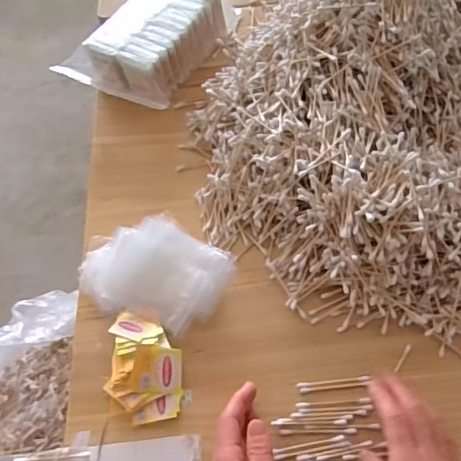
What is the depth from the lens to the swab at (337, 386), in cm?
48.8
